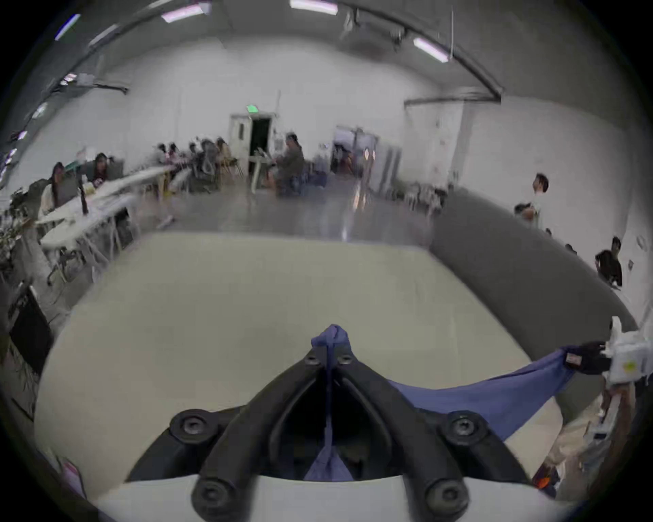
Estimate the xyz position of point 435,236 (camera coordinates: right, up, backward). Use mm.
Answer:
(778, 181, -1242)

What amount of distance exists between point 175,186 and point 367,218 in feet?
13.69

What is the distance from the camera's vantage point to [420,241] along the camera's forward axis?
326.2 centimetres

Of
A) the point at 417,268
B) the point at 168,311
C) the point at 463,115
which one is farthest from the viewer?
the point at 463,115

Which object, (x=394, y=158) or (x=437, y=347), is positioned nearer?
(x=437, y=347)

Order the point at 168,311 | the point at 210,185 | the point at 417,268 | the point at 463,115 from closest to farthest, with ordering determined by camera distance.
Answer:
the point at 168,311
the point at 417,268
the point at 210,185
the point at 463,115

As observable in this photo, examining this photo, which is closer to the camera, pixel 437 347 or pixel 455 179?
pixel 437 347

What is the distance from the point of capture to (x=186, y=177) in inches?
123.55

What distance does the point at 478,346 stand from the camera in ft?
1.93

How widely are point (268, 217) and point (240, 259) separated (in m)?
2.17

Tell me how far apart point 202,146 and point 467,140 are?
873.4cm

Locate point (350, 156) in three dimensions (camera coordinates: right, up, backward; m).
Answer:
(0.880, 3.987, -6.598)

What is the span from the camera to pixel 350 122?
5572mm

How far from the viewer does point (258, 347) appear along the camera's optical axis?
498 millimetres

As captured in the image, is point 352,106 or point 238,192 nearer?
point 238,192

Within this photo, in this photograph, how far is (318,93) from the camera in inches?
188.28

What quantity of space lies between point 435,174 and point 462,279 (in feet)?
24.83

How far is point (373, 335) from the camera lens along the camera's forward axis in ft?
2.00

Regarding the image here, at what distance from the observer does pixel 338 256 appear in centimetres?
103.8

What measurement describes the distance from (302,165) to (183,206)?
239.4 cm

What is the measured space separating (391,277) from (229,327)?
757 millimetres

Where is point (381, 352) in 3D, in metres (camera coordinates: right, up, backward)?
(0.171, -0.286, -0.551)

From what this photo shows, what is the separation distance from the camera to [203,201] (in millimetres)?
3078
